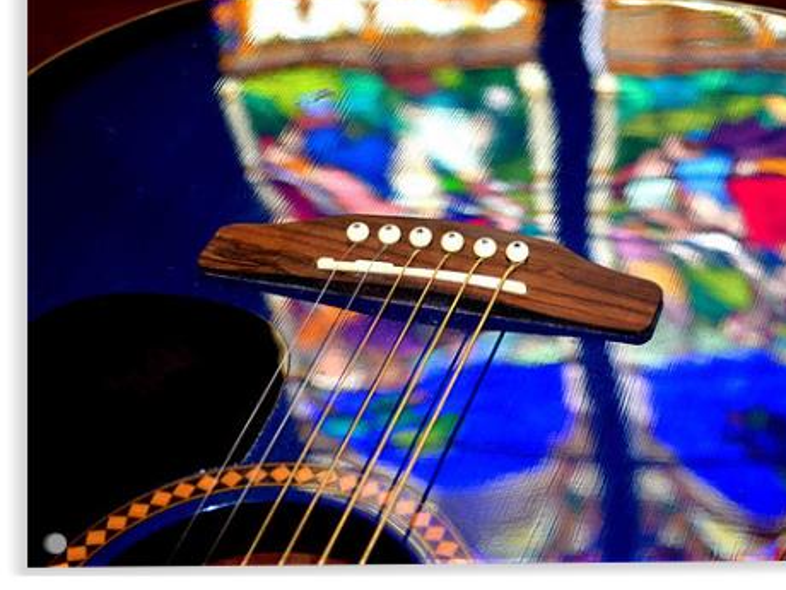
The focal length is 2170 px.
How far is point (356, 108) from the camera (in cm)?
71.6
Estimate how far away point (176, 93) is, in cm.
71.8
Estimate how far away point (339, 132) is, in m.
0.716
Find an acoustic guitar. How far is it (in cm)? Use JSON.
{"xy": [492, 277], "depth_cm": 71.3}
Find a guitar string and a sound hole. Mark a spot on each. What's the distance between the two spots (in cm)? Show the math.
Guitar string: at (296, 399), depth ≈ 70.7 cm
Sound hole: at (270, 539), depth ≈ 70.2 cm
Gap in the image plane ≈ 4.6 cm
Depth gap = 70.7 − 70.2 = 0.5 cm
Straight-line distance = √(gap in the image plane² + depth gap²) = √(4.6² + 0.5²) = 4.6 cm
